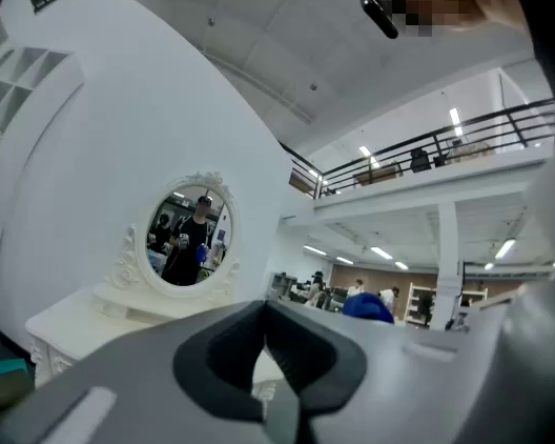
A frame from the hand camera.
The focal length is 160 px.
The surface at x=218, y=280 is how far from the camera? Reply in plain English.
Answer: Looks like 0.817 meters.
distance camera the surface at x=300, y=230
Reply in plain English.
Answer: The surface at x=300, y=230 sits about 4.559 meters away.
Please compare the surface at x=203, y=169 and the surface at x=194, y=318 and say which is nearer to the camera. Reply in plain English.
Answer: The surface at x=194, y=318 is nearer the lens.
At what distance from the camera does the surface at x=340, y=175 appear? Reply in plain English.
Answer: Maybe 3.442 meters.
